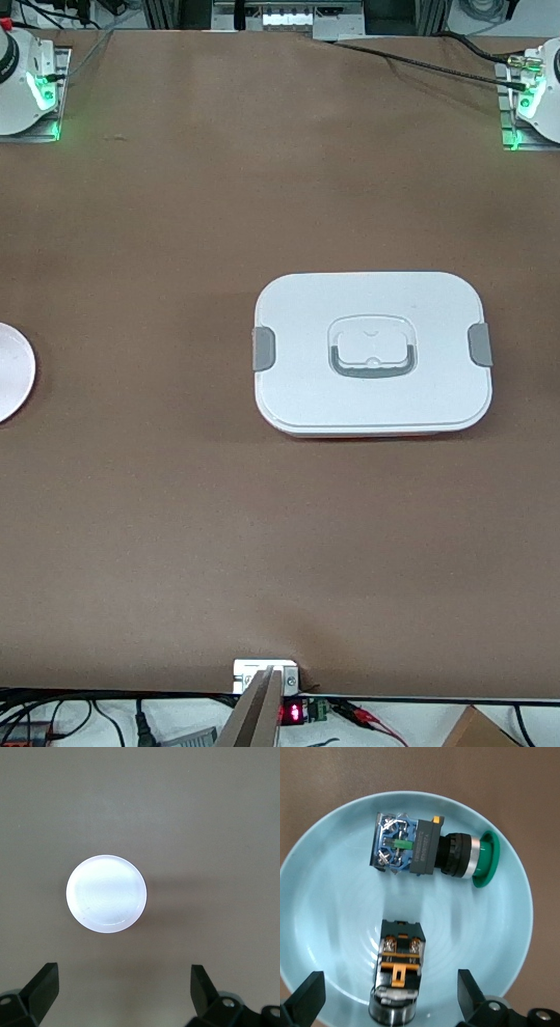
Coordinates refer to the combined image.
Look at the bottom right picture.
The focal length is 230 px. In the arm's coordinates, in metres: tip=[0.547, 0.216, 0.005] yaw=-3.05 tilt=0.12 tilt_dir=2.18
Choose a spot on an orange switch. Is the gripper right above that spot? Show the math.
Orange switch: pixel (399, 971)
Where the gripper would land: (392, 974)
Error right in the picture ≈ 0.005 m
Error up in the picture ≈ 0.014 m
Picture right, in the arm's axes = (cos(yaw), sin(yaw)) = (cos(-3.05), sin(-3.05)) = (-0.996, -0.091)
Picture up, in the arm's axes = (-sin(yaw), cos(yaw)) = (0.091, -0.996)
Move = error right × picture right + error up × picture up = 0.005 × (-0.996, -0.091) + 0.014 × (0.091, -0.996) = (-0.004, -0.014) m
Target = tip + move = (0.547, 0.216) + (-0.004, -0.014) = (0.543, 0.202) m
Length of the move = √((-0.004)² + (-0.014)²) = 0.015 m
Lined up (within 0.02 m)? 0.015 < 0.02, so yes
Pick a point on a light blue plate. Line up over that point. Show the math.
Light blue plate: pixel (305, 922)
Where the gripper would land: (392, 974)
Error right in the picture ≈ -0.064 m
Error up in the picture ≈ 0.037 m
Picture right, in the arm's axes = (cos(yaw), sin(yaw)) = (cos(-3.05), sin(-3.05)) = (-0.996, -0.091)
Picture up, in the arm's axes = (-sin(yaw), cos(yaw)) = (0.091, -0.996)
Move = error right × picture right + error up × picture up = -0.064 × (-0.996, -0.091) + 0.037 × (0.091, -0.996) = (0.067, -0.031) m
Target = tip + move = (0.547, 0.216) + (0.067, -0.031) = (0.614, 0.185) m
Length of the move = √(0.067² + (-0.031)²) = 0.074 m
Lined up before the move (within 0.02 m)? 0.074 ≥ 0.02, so no
